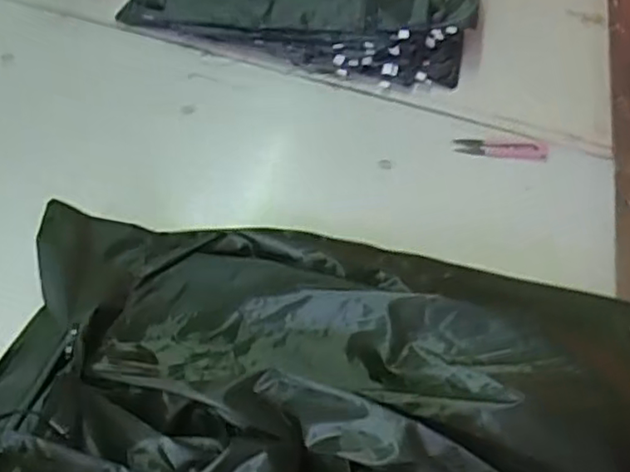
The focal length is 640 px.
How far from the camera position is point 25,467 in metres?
0.40

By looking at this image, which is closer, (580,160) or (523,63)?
(580,160)

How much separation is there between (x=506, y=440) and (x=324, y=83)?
0.46m

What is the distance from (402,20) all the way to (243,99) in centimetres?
21.0

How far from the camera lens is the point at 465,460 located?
41.0 centimetres

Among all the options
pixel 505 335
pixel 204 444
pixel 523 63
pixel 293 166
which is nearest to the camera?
pixel 204 444

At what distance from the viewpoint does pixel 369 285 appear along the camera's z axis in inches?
21.13

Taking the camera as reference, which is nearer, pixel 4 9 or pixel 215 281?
pixel 215 281

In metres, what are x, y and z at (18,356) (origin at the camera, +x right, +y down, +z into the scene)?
(-0.220, 0.089, 0.474)

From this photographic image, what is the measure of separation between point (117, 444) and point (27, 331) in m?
0.13

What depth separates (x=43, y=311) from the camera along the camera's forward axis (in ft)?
1.64

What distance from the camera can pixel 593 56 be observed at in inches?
40.34

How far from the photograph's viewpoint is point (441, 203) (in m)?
0.66

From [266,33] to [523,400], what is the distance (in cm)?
52.4

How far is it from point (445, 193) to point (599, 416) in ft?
0.95

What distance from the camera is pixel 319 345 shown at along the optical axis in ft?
1.61

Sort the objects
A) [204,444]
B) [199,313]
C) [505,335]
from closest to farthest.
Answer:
1. [204,444]
2. [505,335]
3. [199,313]

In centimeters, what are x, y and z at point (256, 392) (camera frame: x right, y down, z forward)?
(-4.1, 11.0, 44.6)

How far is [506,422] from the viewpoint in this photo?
42.6cm

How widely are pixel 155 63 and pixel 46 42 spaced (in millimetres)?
177

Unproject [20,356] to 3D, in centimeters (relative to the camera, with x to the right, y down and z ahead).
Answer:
(-21.8, 9.0, 47.3)

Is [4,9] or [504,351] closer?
[504,351]

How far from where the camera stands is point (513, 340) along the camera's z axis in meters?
0.47
